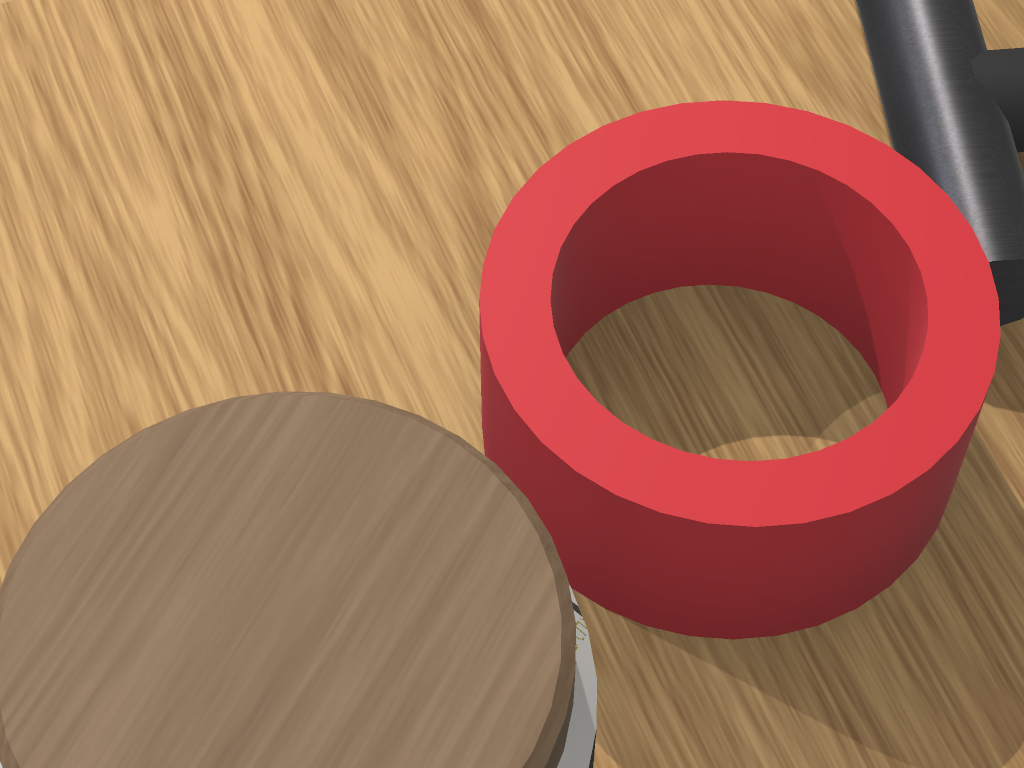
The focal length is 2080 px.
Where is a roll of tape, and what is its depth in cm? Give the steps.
Pixel: (785, 240)
Opposite edges: (631, 619), (811, 112)
Size in the image = √((811 − 631)² + (619 − 112)²) = 538 px
Physical size ≈ 11.5 cm
Distance from the camera = focal length × physical size / size in the image = 2080 × 11.5 / 538 = 44.5 cm
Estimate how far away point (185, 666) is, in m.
0.276
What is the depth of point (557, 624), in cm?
27.9
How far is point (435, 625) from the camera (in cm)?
27.9
